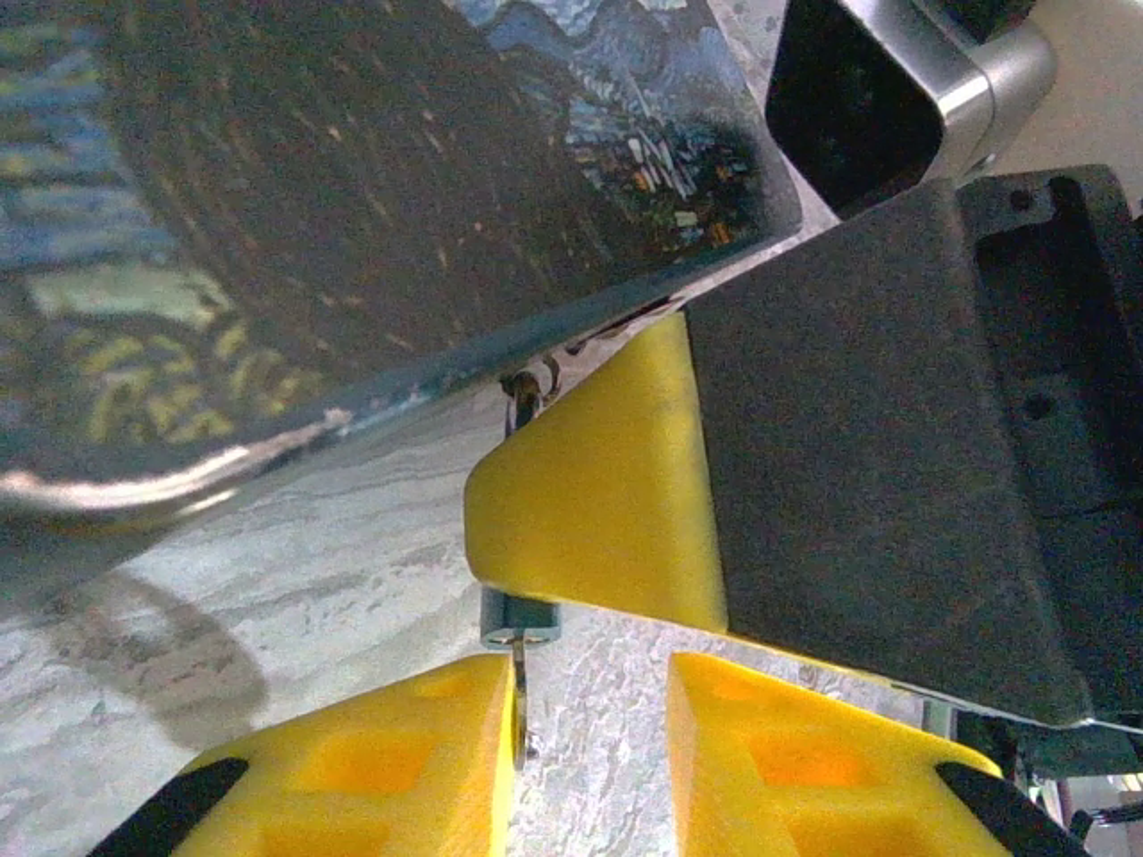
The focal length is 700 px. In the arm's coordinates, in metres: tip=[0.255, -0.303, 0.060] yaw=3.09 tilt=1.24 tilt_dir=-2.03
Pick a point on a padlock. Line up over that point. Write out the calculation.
Padlock: at (520, 618)
Spot straight below the gripper: (590, 693)
Error right in the image ≈ -0.002 m
Error up in the image ≈ 0.012 m
Image right, in the arm's axes = (cos(yaw), sin(yaw)) = (cos(3.09), sin(3.09)) = (-0.999, 0.052)
Image up, in the arm's axes = (-sin(yaw), cos(yaw)) = (-0.052, -0.999)
Move = error right * image right + error up * image up = -0.002 * (-0.999, 0.052) + 0.012 * (-0.052, -0.999) = (0.001, -0.012) m
New position = tip + move = (0.255, -0.303) + (0.001, -0.012) = (0.256, -0.315) m
Distance to move = sqrt(0.001^2 + (-0.012)^2) = 0.012 m
Lined up already (within 0.02 m)? 0.012 < 0.02, so yes
